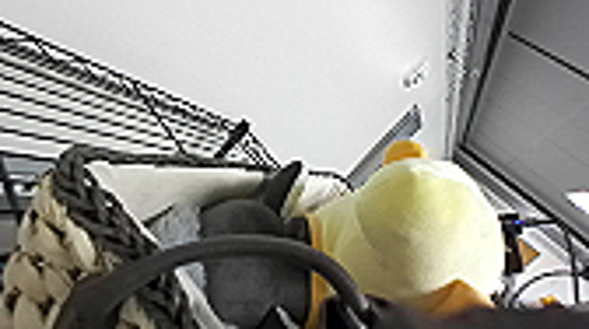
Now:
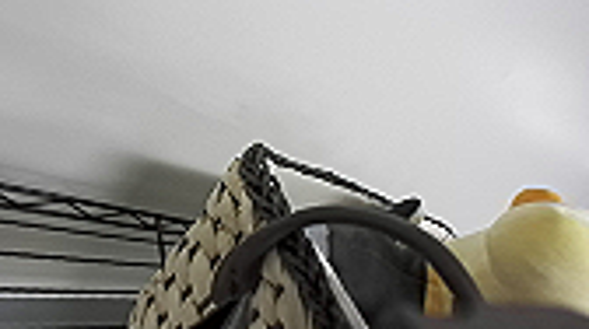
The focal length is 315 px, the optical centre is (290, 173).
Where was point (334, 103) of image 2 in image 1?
out of view
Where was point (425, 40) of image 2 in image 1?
out of view
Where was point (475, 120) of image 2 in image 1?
out of view
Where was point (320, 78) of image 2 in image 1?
out of view
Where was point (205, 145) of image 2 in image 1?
out of view
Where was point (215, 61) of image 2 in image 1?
out of view
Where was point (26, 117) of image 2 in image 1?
out of view
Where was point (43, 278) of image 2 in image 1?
out of view
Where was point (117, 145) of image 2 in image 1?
out of view
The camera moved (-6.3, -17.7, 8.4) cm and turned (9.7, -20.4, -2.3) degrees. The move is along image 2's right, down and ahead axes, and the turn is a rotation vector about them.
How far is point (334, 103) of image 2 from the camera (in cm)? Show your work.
Same point in image 1: out of view, so can't triangulate
Estimated depth ≈ 42.5 cm
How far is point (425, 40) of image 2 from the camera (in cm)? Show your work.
Same point in image 1: out of view, so can't triangulate
Estimated depth ≈ 41.9 cm
